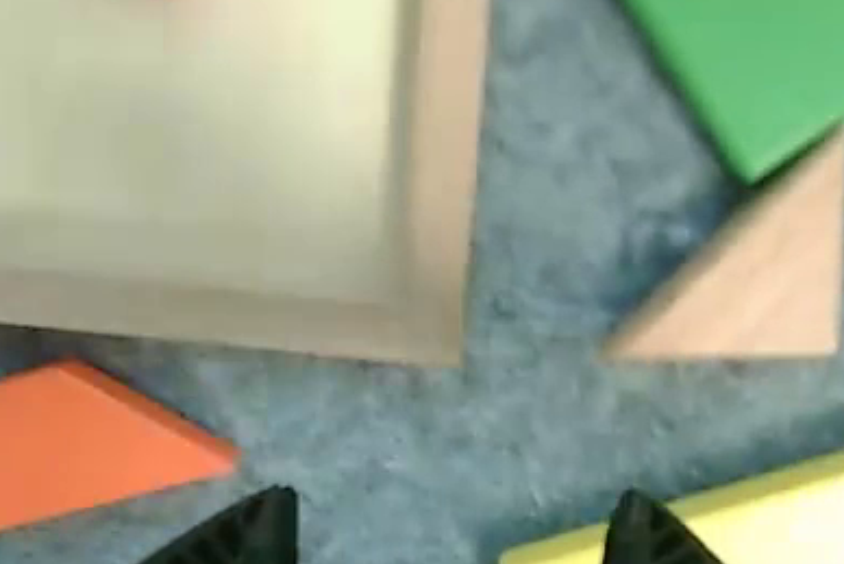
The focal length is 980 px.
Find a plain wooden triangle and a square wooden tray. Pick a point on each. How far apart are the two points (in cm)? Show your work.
Plain wooden triangle: pixel (760, 295), depth ≈ 14.7 cm
Square wooden tray: pixel (1, 136), depth ≈ 16.3 cm
Difference in the image plane ≈ 12.2 cm
Depth difference = 16.3 - 14.7 = 1.6 cm
Distance = √(difference in the image plane² + depth difference²) = √(12.2² + 1.6²) = 12.3 cm
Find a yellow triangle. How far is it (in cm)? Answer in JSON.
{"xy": [795, 530], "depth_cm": 15.5}
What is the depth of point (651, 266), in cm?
15.7
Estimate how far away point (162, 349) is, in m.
0.172
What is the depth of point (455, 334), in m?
0.155
